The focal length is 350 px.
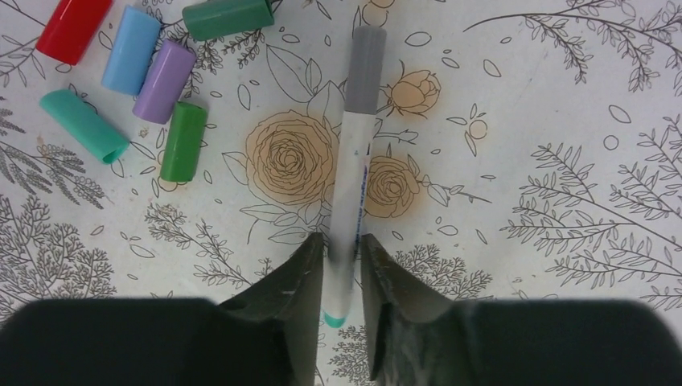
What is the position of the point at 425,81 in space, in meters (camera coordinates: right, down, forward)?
(0.031, -0.045, 0.135)

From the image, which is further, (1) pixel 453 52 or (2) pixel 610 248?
(2) pixel 610 248

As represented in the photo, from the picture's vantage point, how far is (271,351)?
5.2 cm

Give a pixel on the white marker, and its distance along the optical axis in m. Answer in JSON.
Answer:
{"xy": [351, 185], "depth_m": 0.137}

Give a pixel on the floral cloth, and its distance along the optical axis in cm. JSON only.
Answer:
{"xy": [523, 162], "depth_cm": 14.3}

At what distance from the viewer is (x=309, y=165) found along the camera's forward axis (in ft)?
0.47

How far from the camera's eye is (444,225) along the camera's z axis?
150 mm

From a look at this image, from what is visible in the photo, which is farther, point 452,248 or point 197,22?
point 452,248

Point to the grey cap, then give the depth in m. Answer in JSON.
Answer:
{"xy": [364, 68], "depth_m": 0.127}

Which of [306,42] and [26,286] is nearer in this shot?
[306,42]

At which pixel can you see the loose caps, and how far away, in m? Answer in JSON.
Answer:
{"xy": [161, 80], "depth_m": 0.127}

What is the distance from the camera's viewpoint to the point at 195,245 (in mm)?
154

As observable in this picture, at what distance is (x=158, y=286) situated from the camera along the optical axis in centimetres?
16.0

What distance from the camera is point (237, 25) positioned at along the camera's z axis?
0.12 meters

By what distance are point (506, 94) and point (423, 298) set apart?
0.322 ft

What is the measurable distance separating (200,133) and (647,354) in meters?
0.14

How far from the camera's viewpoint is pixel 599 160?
0.468ft

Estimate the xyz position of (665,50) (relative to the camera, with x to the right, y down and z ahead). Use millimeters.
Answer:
(122, -56, 131)

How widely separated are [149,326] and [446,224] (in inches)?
5.25

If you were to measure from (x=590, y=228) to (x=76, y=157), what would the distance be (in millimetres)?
222

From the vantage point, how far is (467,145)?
142 mm
